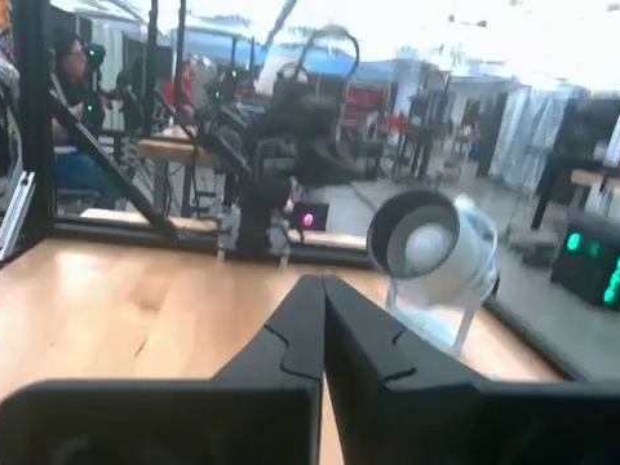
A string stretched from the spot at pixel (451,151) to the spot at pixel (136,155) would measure 375.5 cm.
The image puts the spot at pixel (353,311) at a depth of 8.2 cm.
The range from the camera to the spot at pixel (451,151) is 477.6 cm.
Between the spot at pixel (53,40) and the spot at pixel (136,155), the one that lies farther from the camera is the spot at pixel (136,155).
